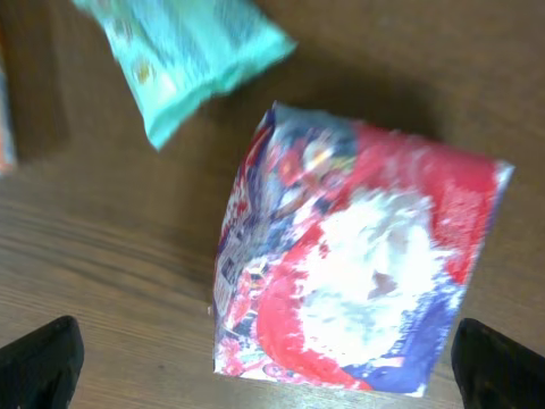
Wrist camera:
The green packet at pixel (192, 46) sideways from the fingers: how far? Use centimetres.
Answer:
2.9 centimetres left or so.
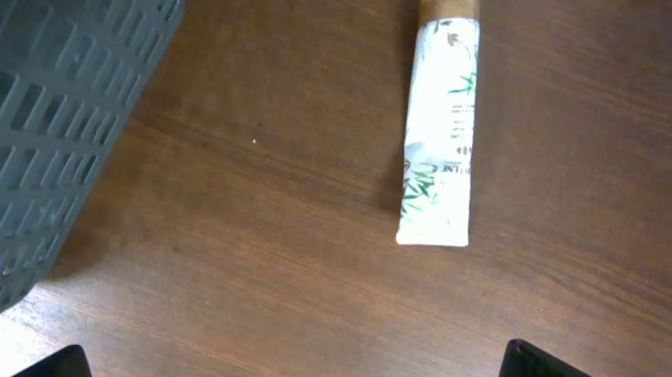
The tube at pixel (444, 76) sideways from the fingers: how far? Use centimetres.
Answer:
11.5 centimetres right or so.
